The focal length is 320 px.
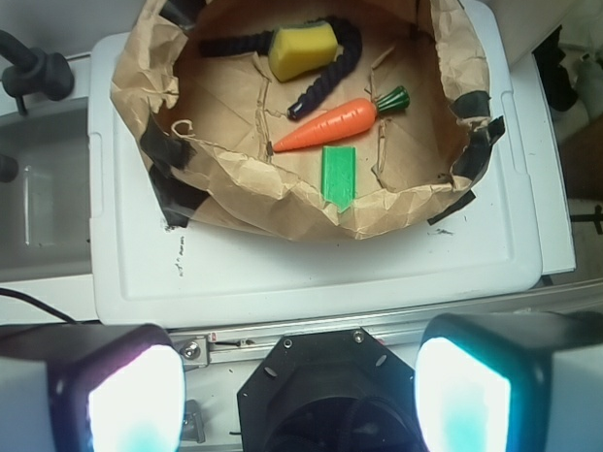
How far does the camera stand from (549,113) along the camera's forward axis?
301 millimetres

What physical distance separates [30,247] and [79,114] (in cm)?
14.7

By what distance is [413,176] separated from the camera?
0.29m

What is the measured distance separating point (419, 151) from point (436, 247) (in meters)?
0.09

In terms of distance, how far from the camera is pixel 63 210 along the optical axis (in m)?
0.30

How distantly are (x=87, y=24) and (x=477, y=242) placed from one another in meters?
0.43

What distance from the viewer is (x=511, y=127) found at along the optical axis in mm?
297

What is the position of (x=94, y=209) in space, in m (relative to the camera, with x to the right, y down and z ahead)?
(-0.195, -0.016, 0.288)

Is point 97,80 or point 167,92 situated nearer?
point 167,92

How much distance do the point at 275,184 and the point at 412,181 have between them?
6.31 inches

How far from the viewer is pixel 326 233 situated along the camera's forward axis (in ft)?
0.61

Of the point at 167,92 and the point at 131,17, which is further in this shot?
the point at 131,17

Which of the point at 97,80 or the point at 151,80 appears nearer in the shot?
the point at 151,80

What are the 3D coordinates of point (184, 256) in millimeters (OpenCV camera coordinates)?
(-105, 27, 282)

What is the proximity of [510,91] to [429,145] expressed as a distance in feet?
0.33

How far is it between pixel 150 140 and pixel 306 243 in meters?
0.15

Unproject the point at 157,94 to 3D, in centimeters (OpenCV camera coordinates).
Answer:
(-9.3, -8.6, 20.2)

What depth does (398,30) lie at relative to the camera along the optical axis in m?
0.30

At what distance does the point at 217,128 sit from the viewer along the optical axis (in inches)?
11.63

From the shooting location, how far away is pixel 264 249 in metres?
0.28

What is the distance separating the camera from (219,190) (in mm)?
187
